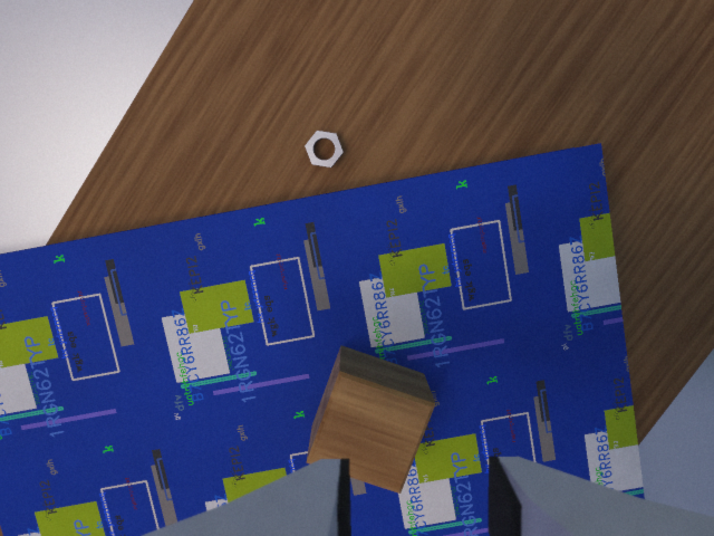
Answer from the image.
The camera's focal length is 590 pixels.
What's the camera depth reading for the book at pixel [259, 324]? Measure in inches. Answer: approximately 8.5 inches
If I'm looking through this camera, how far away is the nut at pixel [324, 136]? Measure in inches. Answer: approximately 8.9 inches
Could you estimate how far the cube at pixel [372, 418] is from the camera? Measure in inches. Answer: approximately 7.4 inches
